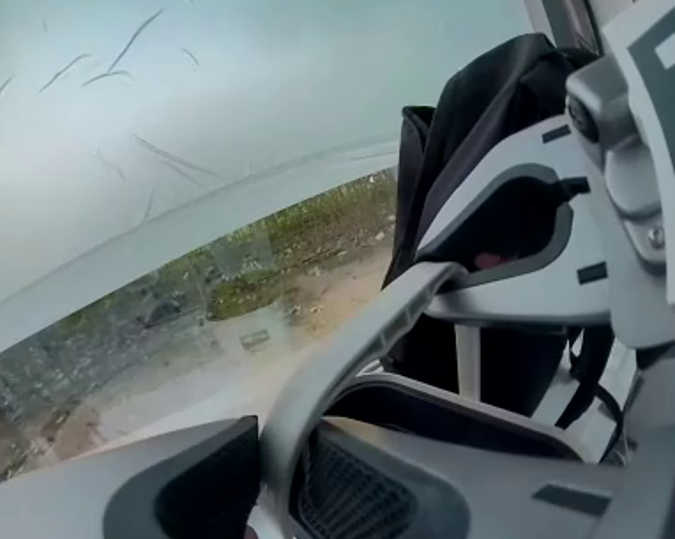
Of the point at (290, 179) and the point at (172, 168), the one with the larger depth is the point at (290, 179).
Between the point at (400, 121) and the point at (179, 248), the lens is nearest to the point at (179, 248).
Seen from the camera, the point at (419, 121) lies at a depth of 29.7 centimetres.
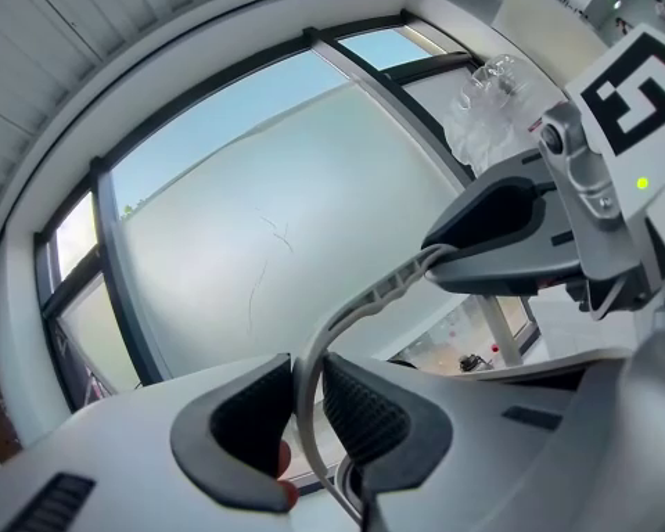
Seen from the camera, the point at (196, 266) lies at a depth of 80.7 centimetres.
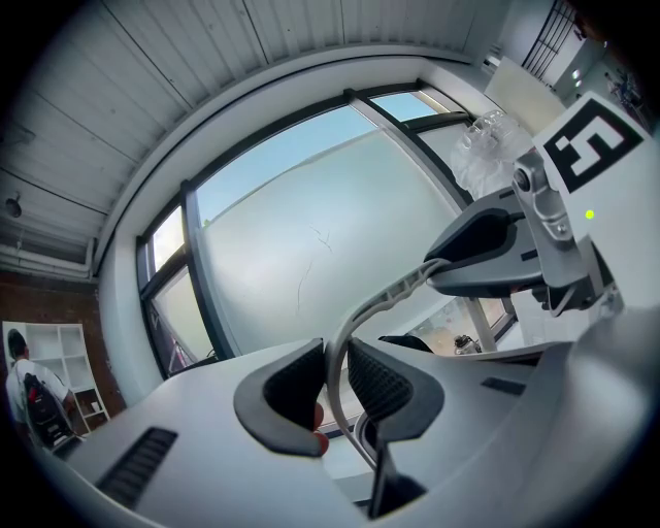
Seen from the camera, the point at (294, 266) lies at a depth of 85.3 centimetres.
